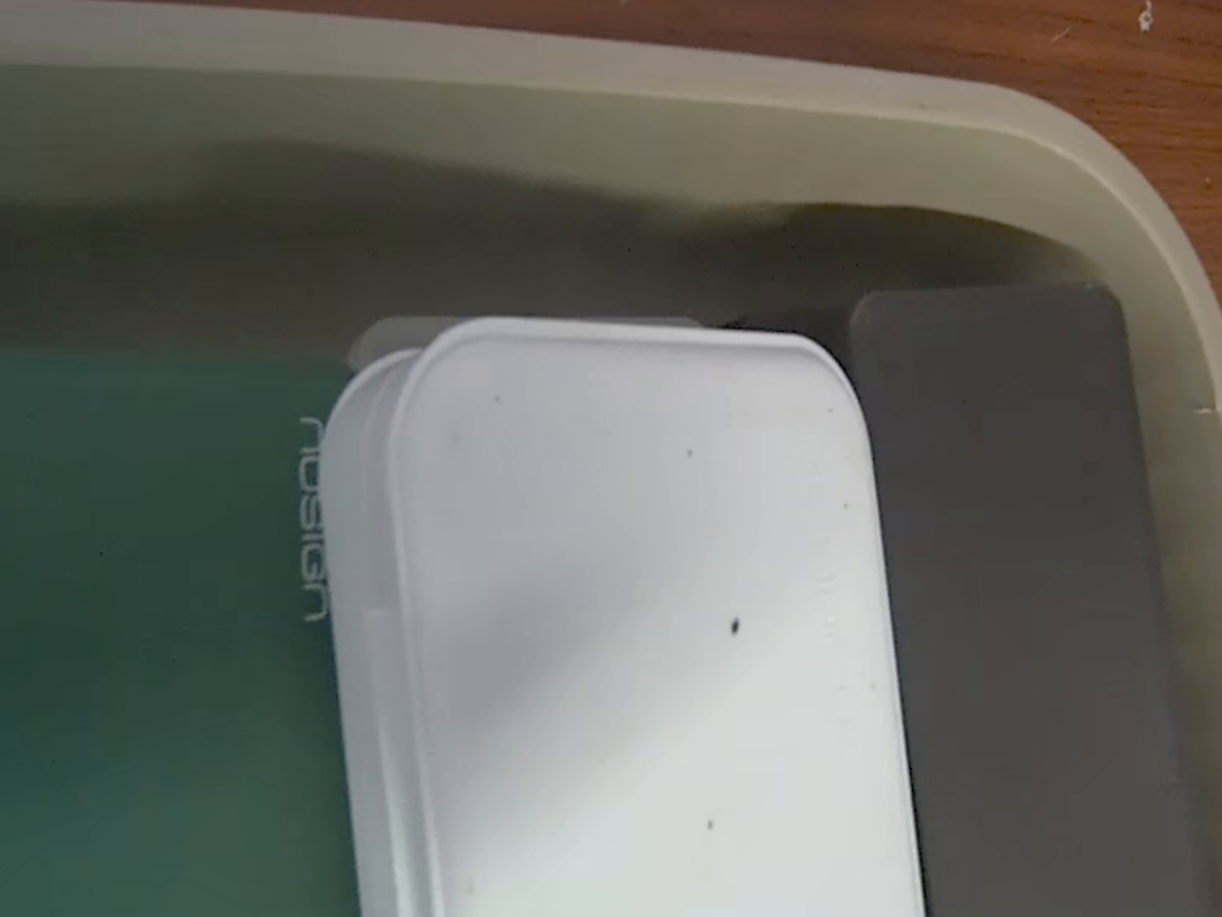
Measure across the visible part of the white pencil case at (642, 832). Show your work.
Real size ≈ 8.8 cm
Opposite edges: (357, 863), (911, 804)
Size in the image = √((911 - 357)² + (863 - 804)²) = 557 px
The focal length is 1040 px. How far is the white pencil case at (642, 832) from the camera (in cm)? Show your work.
Distance = focal length · real size / size in the image = 1040 · 8.8 / 557 = 16.4 cm
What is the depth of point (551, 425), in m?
0.153
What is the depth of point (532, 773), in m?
0.145
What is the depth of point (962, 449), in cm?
19.3
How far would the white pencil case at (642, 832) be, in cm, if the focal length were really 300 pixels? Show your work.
Distance = focal length · real size / size in the image = 300 · 8.8 / 557 = 4.7 cm
